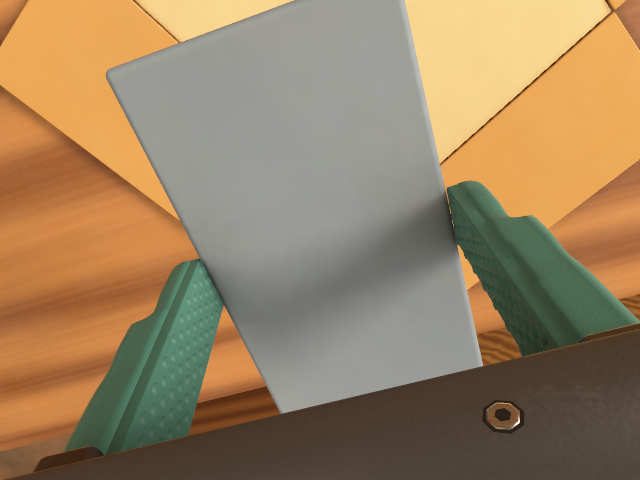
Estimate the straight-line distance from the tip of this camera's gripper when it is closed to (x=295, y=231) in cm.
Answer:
1.4

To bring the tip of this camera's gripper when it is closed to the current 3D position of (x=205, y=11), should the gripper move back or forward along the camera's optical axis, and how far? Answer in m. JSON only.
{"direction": "forward", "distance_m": 0.089}

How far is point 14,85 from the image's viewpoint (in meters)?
0.256

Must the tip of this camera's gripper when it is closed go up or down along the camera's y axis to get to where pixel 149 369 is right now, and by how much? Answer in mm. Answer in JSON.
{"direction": "down", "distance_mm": 27}

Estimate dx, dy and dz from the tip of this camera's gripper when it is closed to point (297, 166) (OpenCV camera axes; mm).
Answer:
(-9, -24, -17)

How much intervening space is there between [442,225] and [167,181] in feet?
0.275

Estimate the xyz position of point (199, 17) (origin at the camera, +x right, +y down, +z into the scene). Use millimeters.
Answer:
(-63, -115, 243)

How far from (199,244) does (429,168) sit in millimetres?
74

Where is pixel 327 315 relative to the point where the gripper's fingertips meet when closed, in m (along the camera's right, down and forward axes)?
(0.000, 0.023, 0.008)

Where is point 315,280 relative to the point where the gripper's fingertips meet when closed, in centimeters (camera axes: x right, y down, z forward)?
(-0.4, 1.0, 0.1)

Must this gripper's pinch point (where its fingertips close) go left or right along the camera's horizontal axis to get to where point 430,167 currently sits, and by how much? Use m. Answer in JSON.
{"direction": "right", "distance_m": 0.029}

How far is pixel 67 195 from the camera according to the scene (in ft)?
0.956

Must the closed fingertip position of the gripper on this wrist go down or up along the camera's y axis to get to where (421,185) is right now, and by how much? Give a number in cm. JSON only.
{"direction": "up", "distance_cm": 1.9}

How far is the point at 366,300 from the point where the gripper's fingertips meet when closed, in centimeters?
2.2

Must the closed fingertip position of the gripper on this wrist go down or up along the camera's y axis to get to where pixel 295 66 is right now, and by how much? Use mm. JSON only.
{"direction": "up", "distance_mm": 48}

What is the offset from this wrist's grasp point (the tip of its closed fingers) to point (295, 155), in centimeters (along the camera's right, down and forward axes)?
(-1.0, -2.7, -1.9)

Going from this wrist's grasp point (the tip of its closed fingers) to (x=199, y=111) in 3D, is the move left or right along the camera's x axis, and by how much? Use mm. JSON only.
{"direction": "left", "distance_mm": 35}

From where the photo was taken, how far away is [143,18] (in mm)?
242

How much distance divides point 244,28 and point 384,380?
0.419 feet

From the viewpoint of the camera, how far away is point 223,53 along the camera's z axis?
0.396ft
